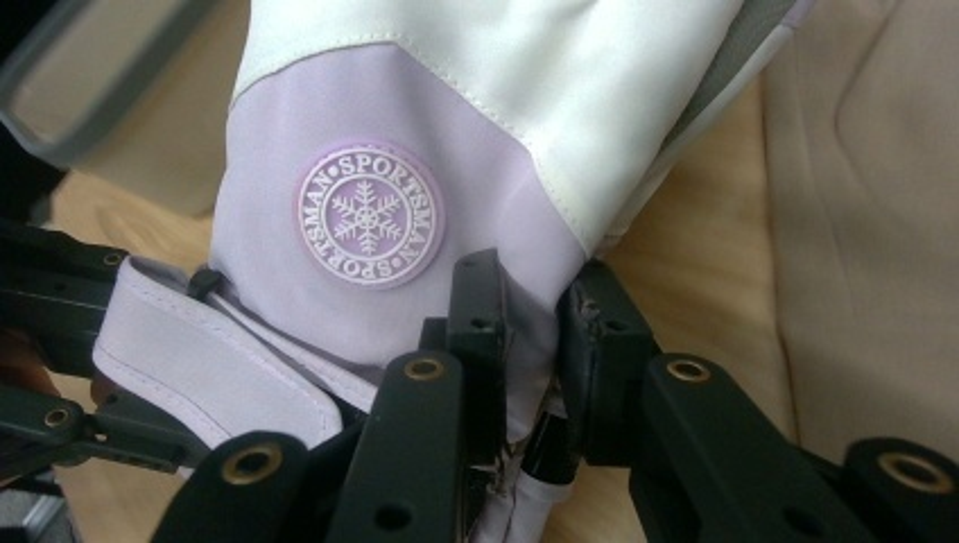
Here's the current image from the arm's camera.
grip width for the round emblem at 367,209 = 29 mm
